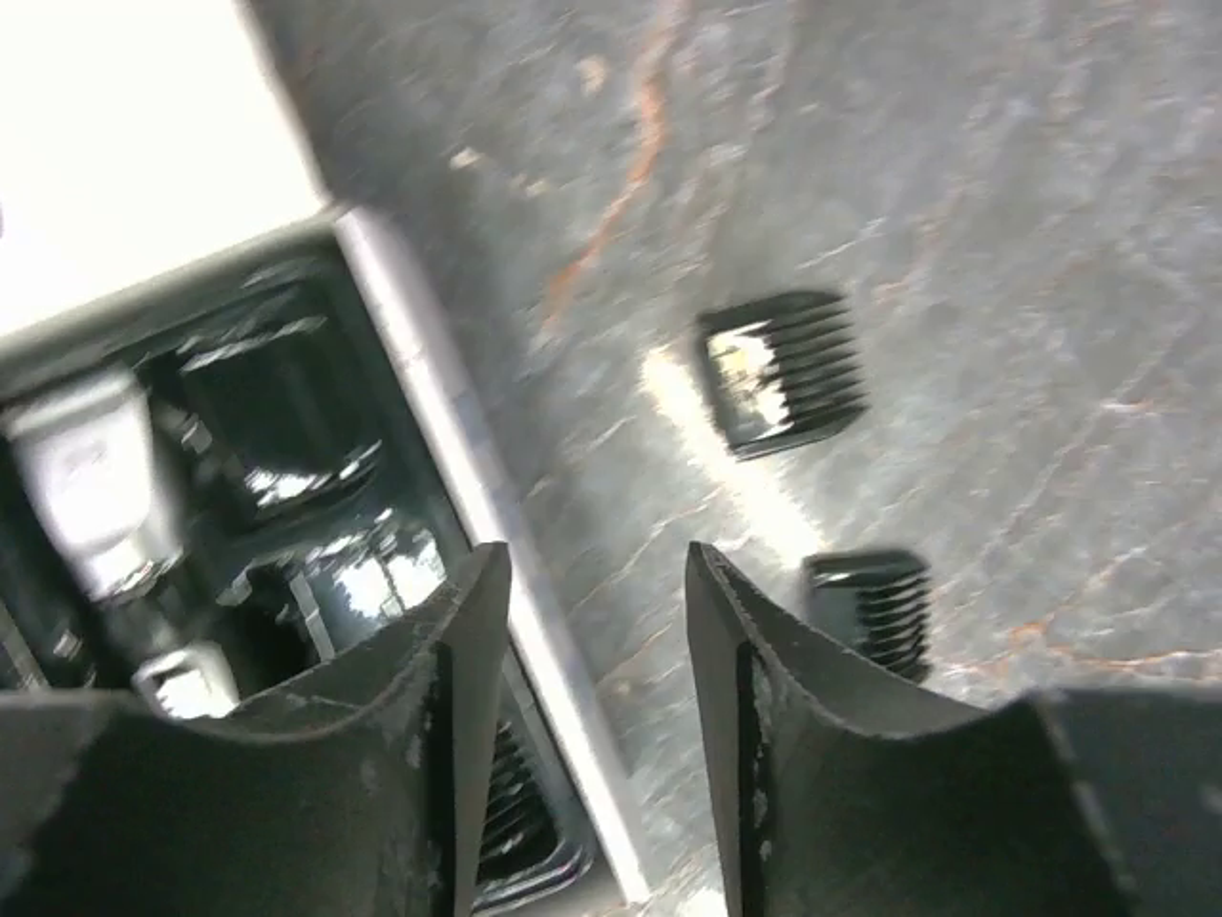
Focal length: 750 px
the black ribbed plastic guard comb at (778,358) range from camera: 24 centimeters
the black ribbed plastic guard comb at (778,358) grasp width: 5 centimeters
